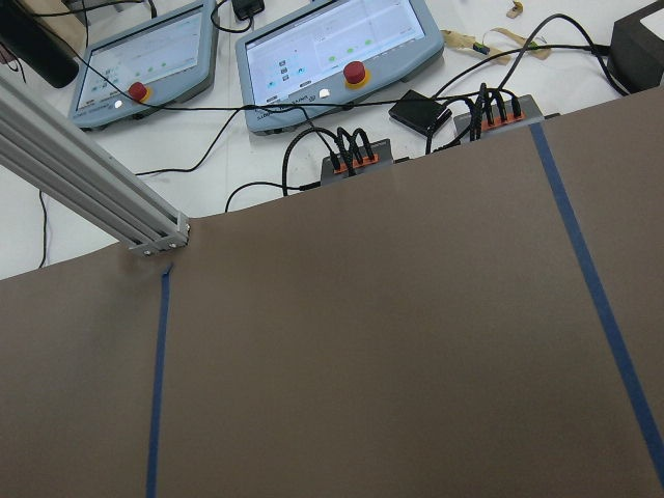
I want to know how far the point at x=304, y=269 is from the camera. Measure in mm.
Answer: 467 mm.
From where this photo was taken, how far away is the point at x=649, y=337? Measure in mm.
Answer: 342 mm.
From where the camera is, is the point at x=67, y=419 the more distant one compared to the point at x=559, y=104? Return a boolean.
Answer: False
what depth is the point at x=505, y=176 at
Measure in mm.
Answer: 436 mm.
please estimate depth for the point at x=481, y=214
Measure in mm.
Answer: 428 mm.
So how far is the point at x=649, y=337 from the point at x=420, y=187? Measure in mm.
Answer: 223 mm.
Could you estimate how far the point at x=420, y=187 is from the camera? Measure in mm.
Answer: 461 mm.
